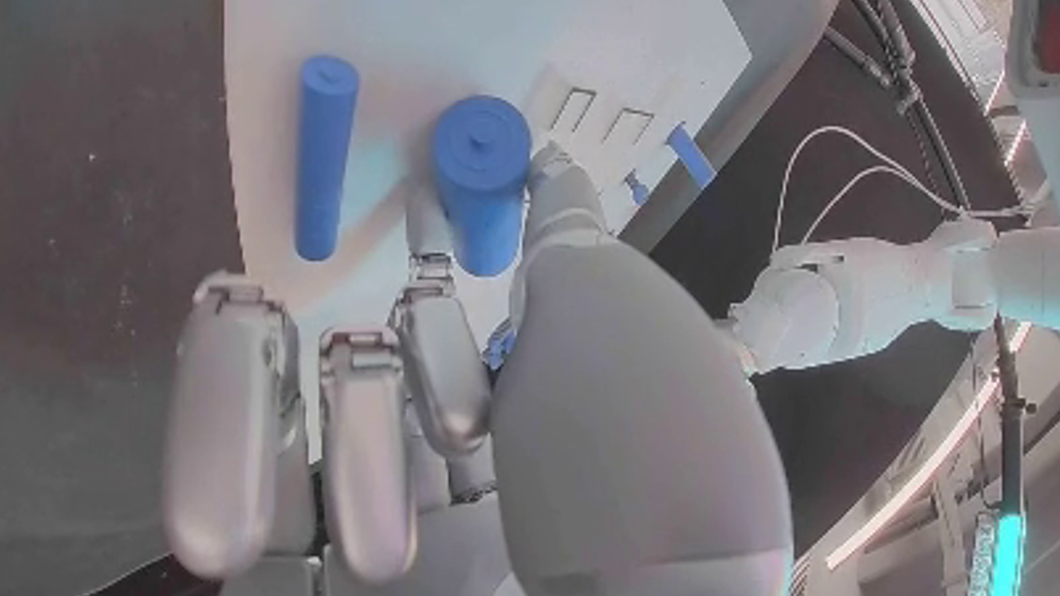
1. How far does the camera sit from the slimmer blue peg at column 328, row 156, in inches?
About 3.1 inches from the camera.
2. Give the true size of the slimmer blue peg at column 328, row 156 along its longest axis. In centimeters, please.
It's 4.9 centimeters long.
